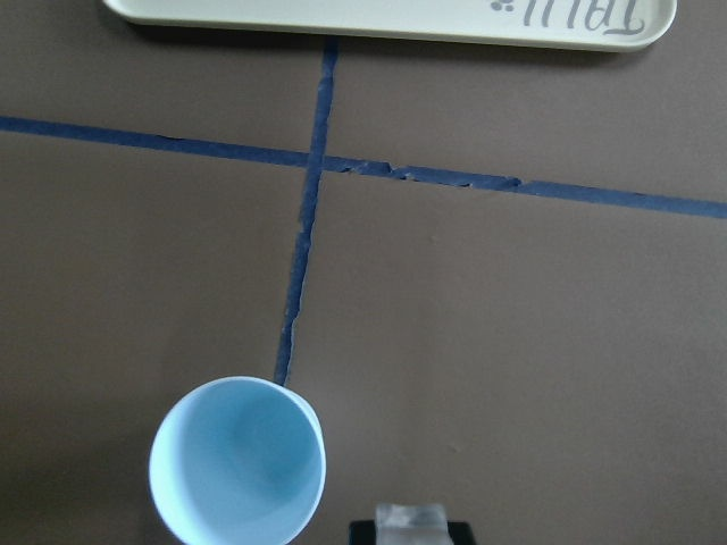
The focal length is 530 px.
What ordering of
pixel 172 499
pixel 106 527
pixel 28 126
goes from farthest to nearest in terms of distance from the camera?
pixel 28 126 > pixel 106 527 > pixel 172 499

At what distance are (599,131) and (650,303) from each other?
113 mm

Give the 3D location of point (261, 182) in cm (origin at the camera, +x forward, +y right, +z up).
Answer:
(33.4, -6.6, 5.6)

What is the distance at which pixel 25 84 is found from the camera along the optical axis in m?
0.35

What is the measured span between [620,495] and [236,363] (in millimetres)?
236

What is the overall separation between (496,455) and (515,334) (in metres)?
0.07

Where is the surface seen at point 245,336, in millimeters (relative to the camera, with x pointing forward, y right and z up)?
(320, -72, -40)

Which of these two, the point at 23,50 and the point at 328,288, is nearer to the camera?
the point at 328,288

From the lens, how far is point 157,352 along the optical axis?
0.32 metres

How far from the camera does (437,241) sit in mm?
326

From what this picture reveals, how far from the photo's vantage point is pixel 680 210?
0.33 m

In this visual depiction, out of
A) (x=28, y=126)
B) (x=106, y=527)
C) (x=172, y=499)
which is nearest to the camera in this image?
(x=172, y=499)

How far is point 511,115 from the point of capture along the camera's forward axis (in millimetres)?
337

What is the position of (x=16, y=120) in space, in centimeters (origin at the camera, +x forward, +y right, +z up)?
(34.5, -23.0, 9.9)

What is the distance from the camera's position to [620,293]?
0.32 m

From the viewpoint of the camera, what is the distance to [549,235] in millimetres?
325

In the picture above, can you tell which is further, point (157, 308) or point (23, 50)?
point (23, 50)

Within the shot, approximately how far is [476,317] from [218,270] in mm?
161

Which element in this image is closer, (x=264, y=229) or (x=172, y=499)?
(x=172, y=499)

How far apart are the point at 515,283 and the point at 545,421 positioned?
0.08m

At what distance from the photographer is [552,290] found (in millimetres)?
320

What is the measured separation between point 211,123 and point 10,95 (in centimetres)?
13.8

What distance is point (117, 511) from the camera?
12.02 inches
